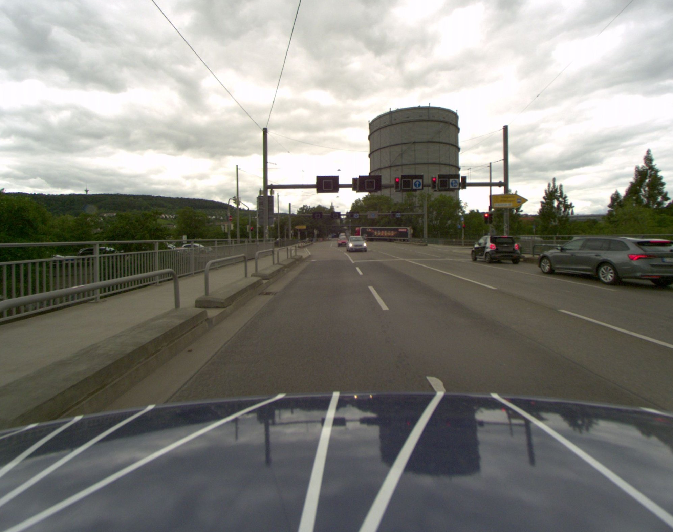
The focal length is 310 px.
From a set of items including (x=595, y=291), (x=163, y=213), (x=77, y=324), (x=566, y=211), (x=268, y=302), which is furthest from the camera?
(x=566, y=211)

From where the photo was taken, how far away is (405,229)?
3098 inches

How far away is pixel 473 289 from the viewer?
9180 mm

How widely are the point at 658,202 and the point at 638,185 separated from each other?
6.47ft

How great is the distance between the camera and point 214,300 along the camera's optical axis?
6.73 m

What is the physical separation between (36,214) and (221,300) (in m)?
30.0

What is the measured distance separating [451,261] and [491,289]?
1090cm

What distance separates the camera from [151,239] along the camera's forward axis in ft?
81.6

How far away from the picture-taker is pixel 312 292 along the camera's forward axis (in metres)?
9.44

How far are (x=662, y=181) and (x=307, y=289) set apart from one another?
3072cm

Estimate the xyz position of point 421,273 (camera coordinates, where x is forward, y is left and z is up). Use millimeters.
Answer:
(13355, -3657, -276)

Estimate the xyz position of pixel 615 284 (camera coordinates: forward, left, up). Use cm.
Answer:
(901, -807, -51)

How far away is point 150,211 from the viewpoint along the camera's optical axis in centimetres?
2507

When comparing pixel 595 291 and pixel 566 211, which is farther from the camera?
pixel 566 211

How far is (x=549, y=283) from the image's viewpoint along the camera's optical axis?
33.8 ft

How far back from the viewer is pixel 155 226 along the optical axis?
24.4 meters

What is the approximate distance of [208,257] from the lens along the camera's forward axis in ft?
41.0

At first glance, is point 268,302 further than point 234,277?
No

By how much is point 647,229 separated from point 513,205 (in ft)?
26.0

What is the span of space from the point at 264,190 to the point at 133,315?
1935 centimetres

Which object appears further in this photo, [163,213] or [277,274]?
[163,213]

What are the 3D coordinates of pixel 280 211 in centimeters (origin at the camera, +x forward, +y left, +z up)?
(7131, 1331, 1291)

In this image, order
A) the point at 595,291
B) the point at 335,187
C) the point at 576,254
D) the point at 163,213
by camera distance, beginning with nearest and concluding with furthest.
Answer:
1. the point at 595,291
2. the point at 576,254
3. the point at 335,187
4. the point at 163,213
